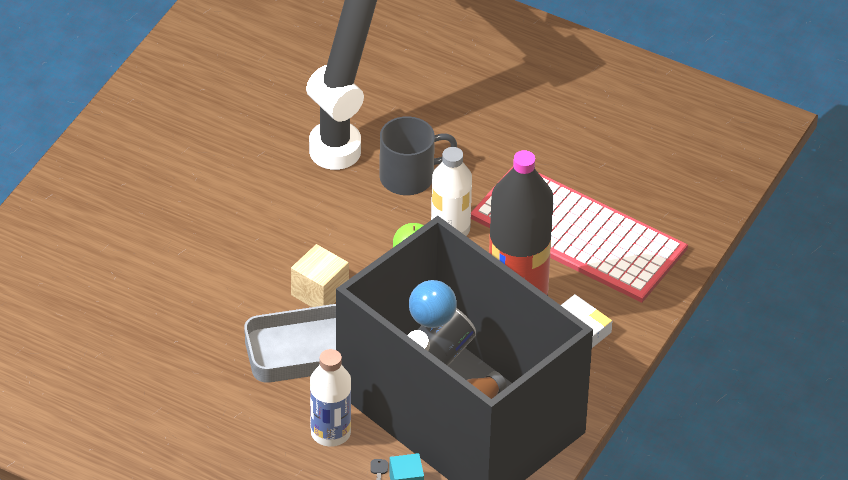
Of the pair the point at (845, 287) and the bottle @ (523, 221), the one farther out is the point at (845, 287).
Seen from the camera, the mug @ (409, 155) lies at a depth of 5.41 meters.
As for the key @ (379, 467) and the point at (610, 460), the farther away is the point at (610, 460).
